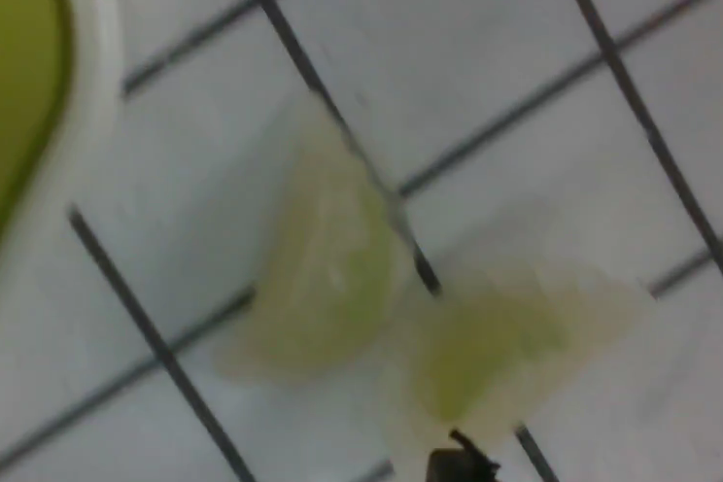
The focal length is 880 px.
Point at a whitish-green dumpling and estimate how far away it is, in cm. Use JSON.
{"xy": [335, 266], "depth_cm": 15.9}
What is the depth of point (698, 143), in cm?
16.1
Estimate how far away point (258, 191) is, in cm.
15.7
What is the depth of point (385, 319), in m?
0.161
